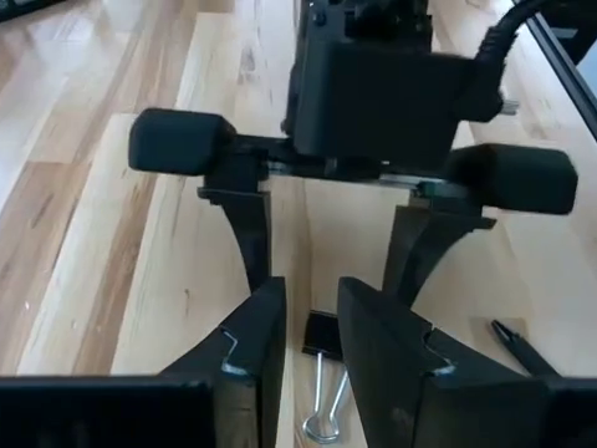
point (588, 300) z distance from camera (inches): 9.2
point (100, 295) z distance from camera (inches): 8.4
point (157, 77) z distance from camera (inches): 12.5
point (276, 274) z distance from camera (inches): 9.0
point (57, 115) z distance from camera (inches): 11.3
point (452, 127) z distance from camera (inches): 5.4
